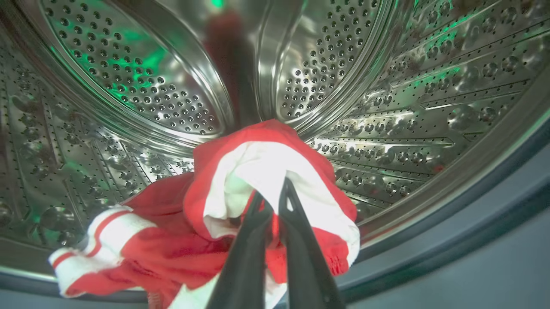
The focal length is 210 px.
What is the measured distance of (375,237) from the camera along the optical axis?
158 mm

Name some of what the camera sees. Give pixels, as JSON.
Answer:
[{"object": "clothes", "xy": [241, 171]}]
